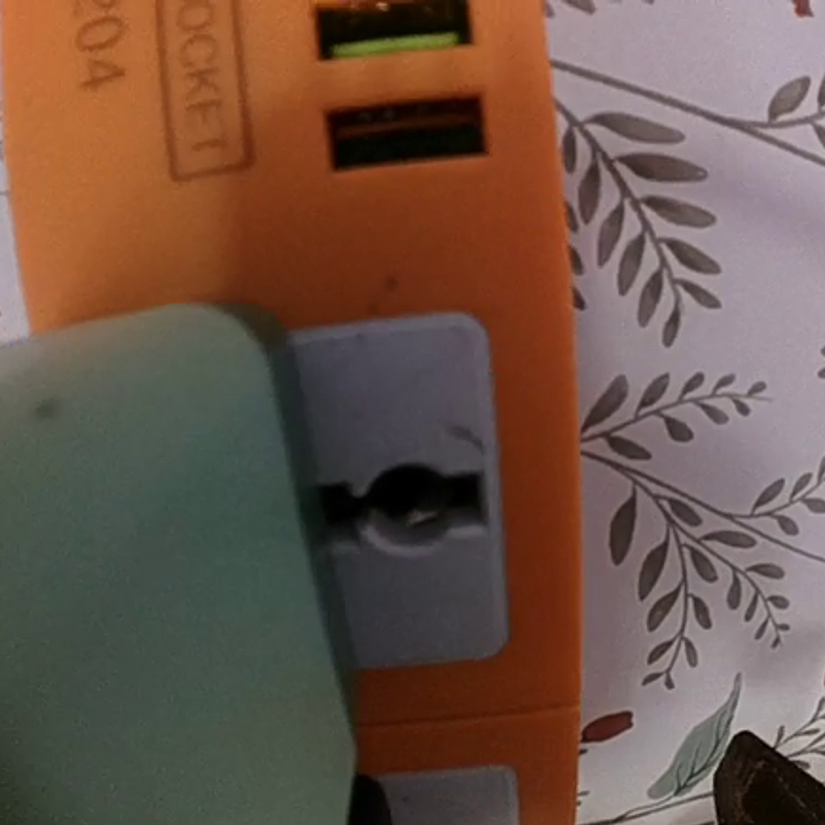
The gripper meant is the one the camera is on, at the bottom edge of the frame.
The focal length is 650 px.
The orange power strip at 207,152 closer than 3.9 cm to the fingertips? No.
